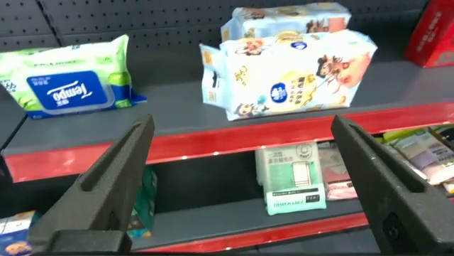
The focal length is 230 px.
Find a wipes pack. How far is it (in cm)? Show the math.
Pixel: (72, 79)
Edge pixels: (66, 47), (76, 112)
Size in pixels = sqrt((76 - 66)^2 + (112 - 47)^2) = 66 px
True size: about 9.9 cm
Distance = focal length * true size / size in pixels = 230 * 9.9 / 66 = 34.5 cm
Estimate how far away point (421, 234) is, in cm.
6.8
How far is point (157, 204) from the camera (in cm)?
67.6
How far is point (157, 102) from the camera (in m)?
0.395
